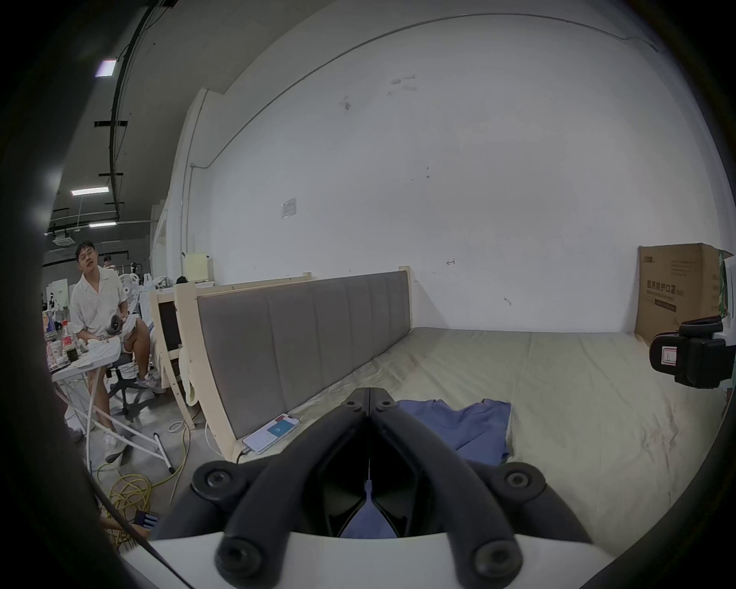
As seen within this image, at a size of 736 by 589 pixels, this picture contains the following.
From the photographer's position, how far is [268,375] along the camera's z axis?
0.487 metres

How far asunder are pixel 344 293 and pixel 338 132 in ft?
4.977

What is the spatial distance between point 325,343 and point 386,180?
115.8cm

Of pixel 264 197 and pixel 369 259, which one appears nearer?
pixel 369 259

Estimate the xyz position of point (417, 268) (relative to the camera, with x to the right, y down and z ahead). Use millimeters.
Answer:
(301, -167, 1315)

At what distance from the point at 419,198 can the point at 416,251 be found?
340 millimetres

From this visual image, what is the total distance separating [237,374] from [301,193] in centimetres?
171.7

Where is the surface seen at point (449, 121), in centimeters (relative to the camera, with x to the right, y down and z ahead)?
(51.4, -110.6, 103.4)

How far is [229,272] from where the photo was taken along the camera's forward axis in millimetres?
2596

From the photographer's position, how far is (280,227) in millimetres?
1918

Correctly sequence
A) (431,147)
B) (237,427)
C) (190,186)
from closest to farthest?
(237,427), (431,147), (190,186)

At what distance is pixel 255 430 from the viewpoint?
1.421 ft

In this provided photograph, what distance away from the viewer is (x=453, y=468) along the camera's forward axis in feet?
0.158

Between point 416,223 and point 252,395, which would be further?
point 416,223

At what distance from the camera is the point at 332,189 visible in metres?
1.552

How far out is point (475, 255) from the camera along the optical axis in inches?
44.09

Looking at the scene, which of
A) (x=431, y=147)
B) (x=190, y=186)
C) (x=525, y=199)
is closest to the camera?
(x=525, y=199)

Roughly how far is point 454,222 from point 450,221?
2.4cm

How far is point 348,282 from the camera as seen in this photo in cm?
78.4

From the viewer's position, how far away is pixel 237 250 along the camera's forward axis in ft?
7.919

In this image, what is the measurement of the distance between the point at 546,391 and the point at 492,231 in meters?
0.886

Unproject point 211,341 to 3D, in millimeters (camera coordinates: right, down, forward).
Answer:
(-328, 96, 371)

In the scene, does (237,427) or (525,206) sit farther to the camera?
(525,206)
